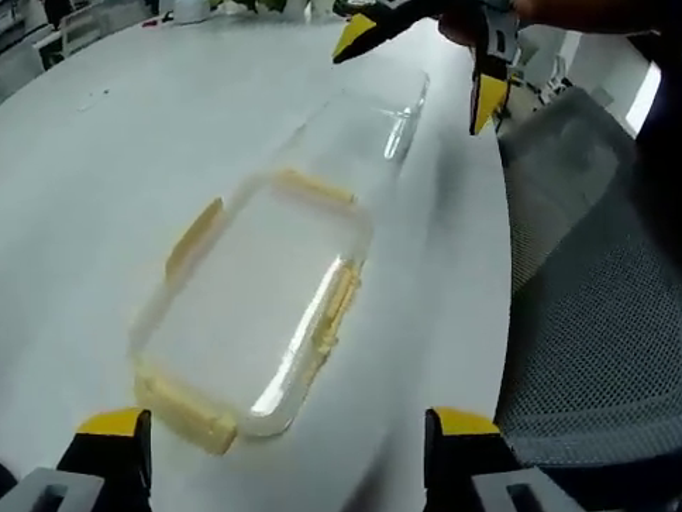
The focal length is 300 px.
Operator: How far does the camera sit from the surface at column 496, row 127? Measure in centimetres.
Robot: 42.5 cm
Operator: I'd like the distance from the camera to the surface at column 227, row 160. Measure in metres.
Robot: 0.244 m
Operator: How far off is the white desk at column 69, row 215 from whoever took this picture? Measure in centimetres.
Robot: 18.5 cm
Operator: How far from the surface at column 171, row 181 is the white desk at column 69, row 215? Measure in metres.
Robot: 0.108 m
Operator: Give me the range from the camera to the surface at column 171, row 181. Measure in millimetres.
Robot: 221 mm
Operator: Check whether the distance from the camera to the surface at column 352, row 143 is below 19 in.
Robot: yes
